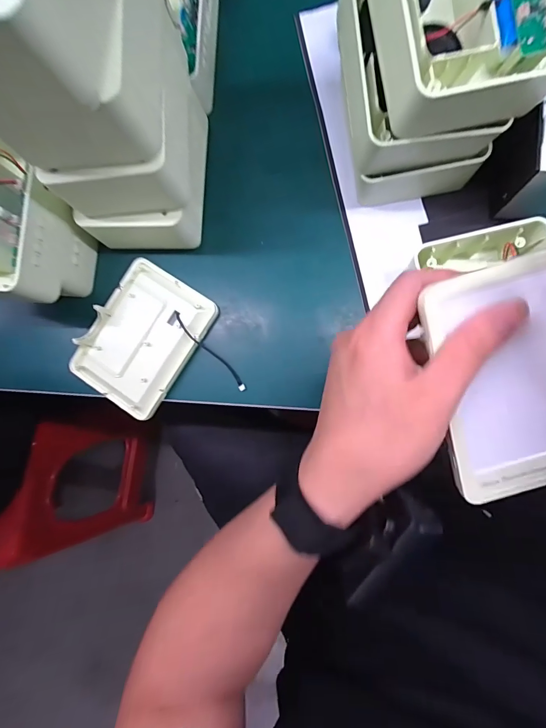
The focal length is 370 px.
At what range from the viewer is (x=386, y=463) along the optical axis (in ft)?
0.620

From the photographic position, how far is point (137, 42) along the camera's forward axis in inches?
8.76

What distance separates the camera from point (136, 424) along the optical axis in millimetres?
969

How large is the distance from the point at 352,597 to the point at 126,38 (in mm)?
355

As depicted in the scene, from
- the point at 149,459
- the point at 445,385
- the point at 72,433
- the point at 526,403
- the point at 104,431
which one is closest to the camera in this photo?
the point at 445,385

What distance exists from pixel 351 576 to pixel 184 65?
0.407m

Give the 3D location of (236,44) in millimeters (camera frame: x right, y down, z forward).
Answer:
(-37, -328, 374)

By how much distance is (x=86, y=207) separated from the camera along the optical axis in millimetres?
311

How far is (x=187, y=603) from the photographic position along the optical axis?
252 millimetres

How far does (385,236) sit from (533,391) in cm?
20.6

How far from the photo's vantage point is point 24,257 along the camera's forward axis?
291 mm

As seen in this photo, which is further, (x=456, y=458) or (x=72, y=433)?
(x=72, y=433)

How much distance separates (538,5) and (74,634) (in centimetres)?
153.8

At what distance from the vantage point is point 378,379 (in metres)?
0.186

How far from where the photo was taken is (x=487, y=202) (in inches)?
12.83

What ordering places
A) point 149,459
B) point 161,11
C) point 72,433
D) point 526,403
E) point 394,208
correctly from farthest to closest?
point 149,459 > point 72,433 > point 394,208 > point 161,11 > point 526,403

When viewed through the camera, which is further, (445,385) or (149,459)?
(149,459)

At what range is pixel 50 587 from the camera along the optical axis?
3.059ft

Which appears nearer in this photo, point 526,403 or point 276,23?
point 526,403

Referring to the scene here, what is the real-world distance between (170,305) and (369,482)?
253 mm

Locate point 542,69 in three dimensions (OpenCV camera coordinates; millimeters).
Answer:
(166, -181, 225)

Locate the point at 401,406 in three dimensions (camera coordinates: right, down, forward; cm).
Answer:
(6.4, 2.1, 18.1)

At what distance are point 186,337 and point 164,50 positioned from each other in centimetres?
21.9
